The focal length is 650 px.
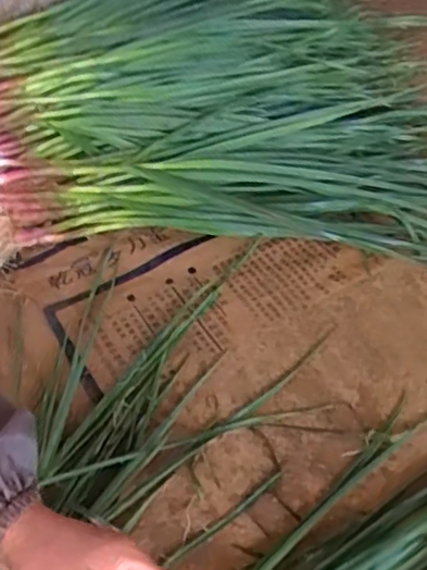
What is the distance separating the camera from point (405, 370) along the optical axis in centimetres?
67.2

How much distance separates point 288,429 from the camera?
2.062 ft

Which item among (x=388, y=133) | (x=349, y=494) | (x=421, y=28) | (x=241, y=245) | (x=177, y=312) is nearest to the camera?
(x=349, y=494)

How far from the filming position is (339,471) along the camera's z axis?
597 millimetres

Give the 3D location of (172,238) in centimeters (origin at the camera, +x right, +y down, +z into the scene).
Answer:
(-5.1, -5.7, 80.5)

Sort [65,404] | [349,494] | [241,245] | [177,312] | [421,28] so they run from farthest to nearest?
[421,28] → [241,245] → [177,312] → [65,404] → [349,494]

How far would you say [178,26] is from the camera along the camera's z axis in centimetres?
89.2

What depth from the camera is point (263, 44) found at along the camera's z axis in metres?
0.890

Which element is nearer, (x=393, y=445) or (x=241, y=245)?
(x=393, y=445)

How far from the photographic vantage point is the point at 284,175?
785mm

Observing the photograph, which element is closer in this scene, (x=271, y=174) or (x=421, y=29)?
(x=271, y=174)

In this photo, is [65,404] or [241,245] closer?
[65,404]

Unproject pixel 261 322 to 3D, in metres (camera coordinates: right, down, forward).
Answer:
(0.053, 0.041, 0.720)

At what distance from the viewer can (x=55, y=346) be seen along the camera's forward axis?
2.307 ft

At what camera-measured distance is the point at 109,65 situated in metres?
0.823

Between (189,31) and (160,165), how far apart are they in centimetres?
22.0

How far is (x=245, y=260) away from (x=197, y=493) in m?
0.298

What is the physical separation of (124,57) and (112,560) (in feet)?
2.114

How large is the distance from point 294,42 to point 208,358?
483mm

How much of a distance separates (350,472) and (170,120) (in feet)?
1.600

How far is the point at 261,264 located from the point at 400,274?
0.160 m

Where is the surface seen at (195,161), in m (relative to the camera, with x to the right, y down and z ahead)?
(-0.023, -0.151, 0.799)

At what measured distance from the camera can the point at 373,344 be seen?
27.50 inches
